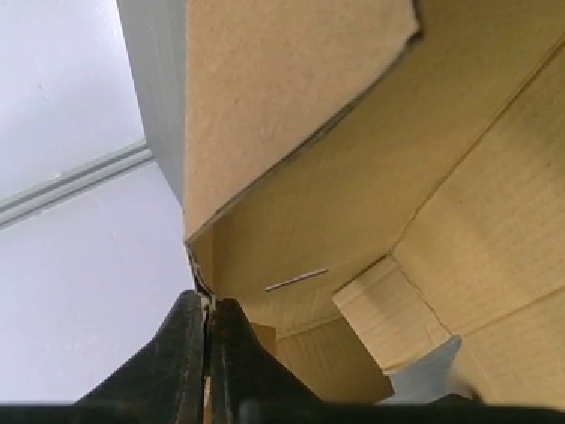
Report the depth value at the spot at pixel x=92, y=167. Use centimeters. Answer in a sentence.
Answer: In camera coordinates, the spot at pixel x=92, y=167 has a depth of 86.1 cm.
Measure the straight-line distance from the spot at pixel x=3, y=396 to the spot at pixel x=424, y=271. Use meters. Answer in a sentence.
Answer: Taking depth into account, the spot at pixel x=3, y=396 and the spot at pixel x=424, y=271 are 0.690 m apart.
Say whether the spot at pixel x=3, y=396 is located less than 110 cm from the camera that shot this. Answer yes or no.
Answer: Yes.
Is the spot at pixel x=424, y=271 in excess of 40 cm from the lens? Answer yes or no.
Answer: No.
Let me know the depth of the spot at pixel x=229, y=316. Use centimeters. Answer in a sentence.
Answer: Along the camera's viewing axis, the spot at pixel x=229, y=316 is 12.6 cm out.
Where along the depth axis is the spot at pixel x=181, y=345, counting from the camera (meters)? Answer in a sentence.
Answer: The z-distance from the camera to the spot at pixel x=181, y=345 is 0.105 m.
